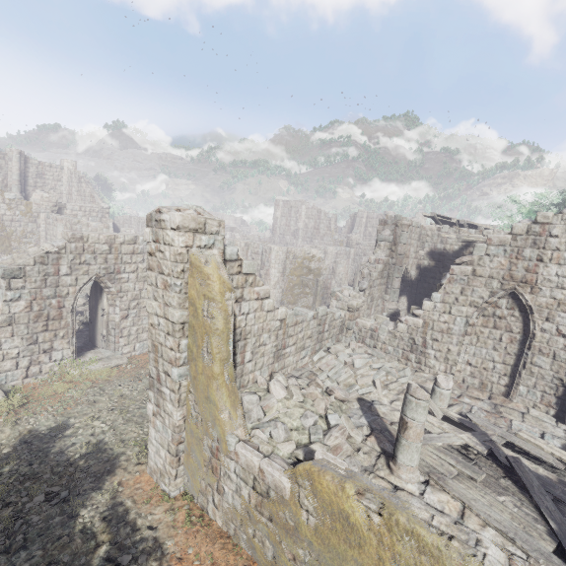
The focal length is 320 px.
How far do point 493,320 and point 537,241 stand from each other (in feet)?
10.7

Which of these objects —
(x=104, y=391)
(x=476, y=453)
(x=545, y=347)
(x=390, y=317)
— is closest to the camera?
(x=476, y=453)

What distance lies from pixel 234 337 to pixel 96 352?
1028 centimetres

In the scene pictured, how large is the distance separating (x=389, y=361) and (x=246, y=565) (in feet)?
31.7

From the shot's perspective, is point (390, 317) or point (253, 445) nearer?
point (253, 445)

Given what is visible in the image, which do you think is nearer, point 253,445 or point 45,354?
point 253,445

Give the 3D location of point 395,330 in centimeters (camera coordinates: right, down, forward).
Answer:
(515, 219, 1426)

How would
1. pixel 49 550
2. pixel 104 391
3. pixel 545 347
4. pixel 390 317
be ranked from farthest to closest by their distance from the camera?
pixel 390 317 → pixel 104 391 → pixel 545 347 → pixel 49 550

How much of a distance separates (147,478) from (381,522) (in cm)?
688

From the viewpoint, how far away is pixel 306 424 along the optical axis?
833 cm

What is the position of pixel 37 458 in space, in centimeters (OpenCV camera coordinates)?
(-715, 512, 925)

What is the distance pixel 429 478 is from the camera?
7.43m

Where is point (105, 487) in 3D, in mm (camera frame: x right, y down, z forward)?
(-4722, 5444, 8372)

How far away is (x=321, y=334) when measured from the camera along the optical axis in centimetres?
1382

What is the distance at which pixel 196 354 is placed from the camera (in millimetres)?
7562

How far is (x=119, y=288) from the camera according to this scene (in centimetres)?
1569

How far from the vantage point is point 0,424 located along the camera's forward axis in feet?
34.8

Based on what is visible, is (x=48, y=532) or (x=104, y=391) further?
(x=104, y=391)

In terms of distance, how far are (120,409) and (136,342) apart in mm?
5500

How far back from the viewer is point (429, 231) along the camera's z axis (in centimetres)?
2240

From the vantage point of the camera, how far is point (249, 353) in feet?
33.2

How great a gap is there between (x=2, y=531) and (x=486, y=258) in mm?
16230

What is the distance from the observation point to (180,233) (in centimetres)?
712
